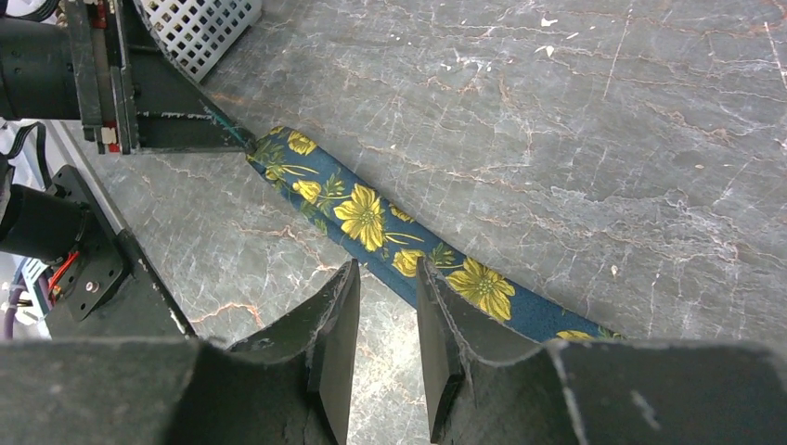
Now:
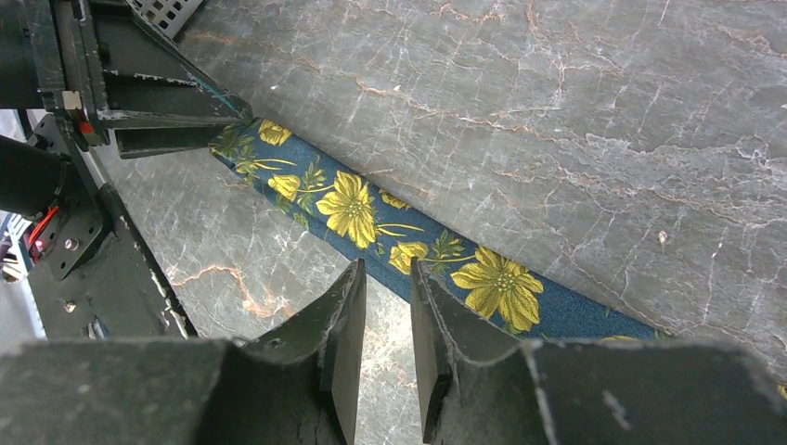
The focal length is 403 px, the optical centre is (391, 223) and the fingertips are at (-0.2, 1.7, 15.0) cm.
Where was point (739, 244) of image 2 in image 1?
[671, 274]
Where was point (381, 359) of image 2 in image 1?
[387, 381]
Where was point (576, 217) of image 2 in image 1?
[546, 255]
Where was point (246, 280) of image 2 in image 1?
[262, 315]
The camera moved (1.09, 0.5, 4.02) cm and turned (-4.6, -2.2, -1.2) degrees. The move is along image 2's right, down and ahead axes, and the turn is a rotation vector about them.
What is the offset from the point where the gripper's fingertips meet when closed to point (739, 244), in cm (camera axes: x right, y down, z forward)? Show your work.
In image 1: (671, 274)
Lens distortion: small
With the camera's turn undone = (671, 274) rotated by (4.6, 2.2, 1.2) degrees = (691, 248)
Parallax in x = 691 − 739 = -48 px
Pixels from centre = 691 − 391 = 300 px
Depth = (focal length × move right − pixels from centre × move ahead) / parallax = (403 × 1.09 − 300 × 4.02) / (-48) = (439.27 − 1206) / (-48) = -766.73 / (-48) = 16.0 cm
Right of the camera ≈ 14.0 cm
Down from the camera ≈ 0.8 cm
Offset = (right, down, depth) − fingertips = (14.0, 0.8, 16.0) − (-0.2, 1.7, 15.0) = (14.2, -0.9, 1.0) cm
Between the fingers? no
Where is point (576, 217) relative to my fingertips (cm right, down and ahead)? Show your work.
In image 1: (546, 255)
Lens distortion: small
With the camera's turn undone = (546, 255) rotated by (4.6, 2.2, 1.2) degrees = (563, 226)
Parallax in x = 563 − 576 = -13 px
Pixels from centre = 563 − 391 = 172 px
Depth = (focal length × move right − pixels from centre × move ahead) / parallax = (403 × 1.09 − 172 × 4.02) / (-13) = (439.27 − 691.44) / (-13) = -252.17 / (-13) = 19.4 cm
Right of the camera = (x − centre x) × depth / focal length = (576 − 391) × 19.4 / 403 = 8.9 cm
Down from the camera = (y − centre y) × depth / focal length = (217 − 223) × 19.4 / 403 = -0.3 cm
Offset = (right, down, depth) − fingertips = (8.9, -0.3, 19.4) − (-0.2, 1.7, 15.0) = (9.1, -2.0, 4.4) cm
Between the fingers? no
